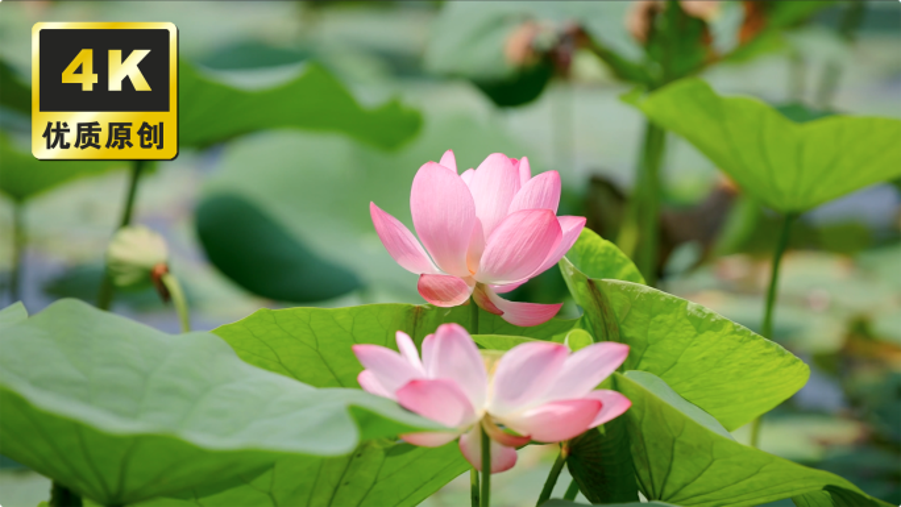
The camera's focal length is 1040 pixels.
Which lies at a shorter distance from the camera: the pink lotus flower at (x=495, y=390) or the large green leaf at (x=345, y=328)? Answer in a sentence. The pink lotus flower sits closer.
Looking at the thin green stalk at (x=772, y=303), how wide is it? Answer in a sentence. It's about 0.8 cm across.
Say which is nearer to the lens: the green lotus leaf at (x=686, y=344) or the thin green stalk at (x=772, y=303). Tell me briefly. The green lotus leaf, by the look of it.
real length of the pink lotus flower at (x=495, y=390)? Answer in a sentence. I'd say 15.6 cm.
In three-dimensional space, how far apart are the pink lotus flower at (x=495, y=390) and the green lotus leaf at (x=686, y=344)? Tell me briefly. Around 16.6 cm, point to point.
